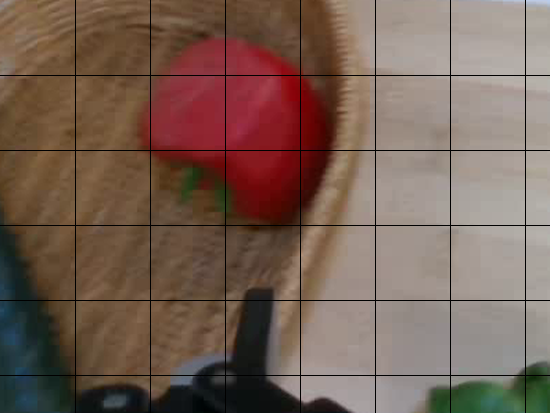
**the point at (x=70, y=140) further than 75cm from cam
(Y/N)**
N

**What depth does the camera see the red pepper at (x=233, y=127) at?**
32.8cm

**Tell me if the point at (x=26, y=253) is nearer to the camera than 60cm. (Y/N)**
Y

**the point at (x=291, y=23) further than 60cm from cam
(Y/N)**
N

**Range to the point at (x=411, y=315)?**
35.7cm

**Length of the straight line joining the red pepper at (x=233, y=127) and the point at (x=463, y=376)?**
13.8cm

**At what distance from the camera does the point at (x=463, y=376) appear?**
34.4cm

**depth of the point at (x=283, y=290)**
30.0cm

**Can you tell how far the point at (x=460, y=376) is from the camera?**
34.5cm

